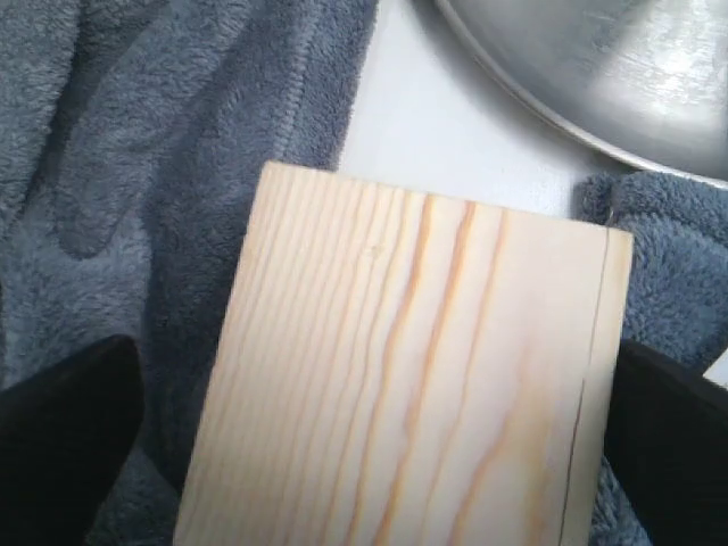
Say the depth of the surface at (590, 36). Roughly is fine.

Roughly 0.21 m.

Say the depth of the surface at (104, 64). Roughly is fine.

Roughly 0.19 m.

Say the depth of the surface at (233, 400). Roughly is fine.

Roughly 0.11 m.

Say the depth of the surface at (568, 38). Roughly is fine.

Roughly 0.20 m.

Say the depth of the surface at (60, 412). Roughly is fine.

Roughly 0.09 m.

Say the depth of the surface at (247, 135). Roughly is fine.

Roughly 0.20 m.

